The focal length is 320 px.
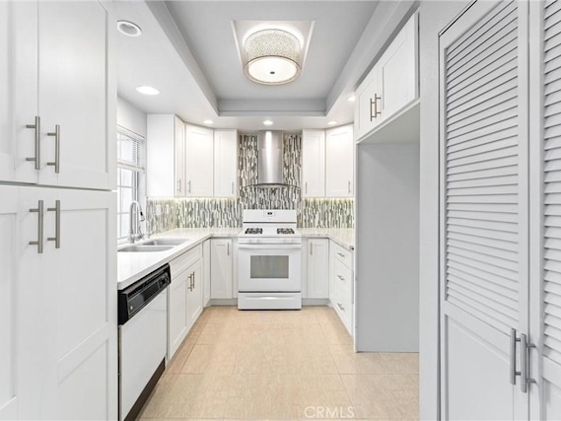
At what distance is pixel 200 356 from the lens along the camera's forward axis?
2618 millimetres

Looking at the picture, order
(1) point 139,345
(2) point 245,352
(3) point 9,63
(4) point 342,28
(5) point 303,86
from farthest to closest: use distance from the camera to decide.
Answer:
(5) point 303,86, (2) point 245,352, (4) point 342,28, (1) point 139,345, (3) point 9,63

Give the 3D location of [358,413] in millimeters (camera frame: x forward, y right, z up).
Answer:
(1937, 464, -1217)

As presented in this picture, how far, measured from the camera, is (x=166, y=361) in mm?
2337

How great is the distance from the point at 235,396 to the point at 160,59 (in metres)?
2.31

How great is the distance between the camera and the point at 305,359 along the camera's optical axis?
260cm

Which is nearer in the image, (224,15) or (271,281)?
(224,15)

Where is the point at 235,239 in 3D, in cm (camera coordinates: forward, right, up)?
(395, -57, -35)

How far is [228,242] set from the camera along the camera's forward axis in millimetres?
3923

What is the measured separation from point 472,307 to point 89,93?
5.25 feet

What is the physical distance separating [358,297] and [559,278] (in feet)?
6.76

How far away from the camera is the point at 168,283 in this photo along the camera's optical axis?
2.14m

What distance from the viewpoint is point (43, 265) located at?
3.06 ft

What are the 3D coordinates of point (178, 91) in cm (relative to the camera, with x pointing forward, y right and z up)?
(280, -90, 106)

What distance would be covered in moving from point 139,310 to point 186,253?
4.09ft

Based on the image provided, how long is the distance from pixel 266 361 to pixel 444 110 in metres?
2.16

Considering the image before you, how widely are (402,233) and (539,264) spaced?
195 centimetres

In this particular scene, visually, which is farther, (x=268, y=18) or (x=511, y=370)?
(x=268, y=18)

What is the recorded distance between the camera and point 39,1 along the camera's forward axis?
0.90m

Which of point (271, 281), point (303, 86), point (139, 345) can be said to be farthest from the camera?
point (271, 281)

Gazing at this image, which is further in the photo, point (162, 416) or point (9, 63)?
point (162, 416)

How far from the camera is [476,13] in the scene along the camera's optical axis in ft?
3.60

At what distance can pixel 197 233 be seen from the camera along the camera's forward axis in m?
3.91
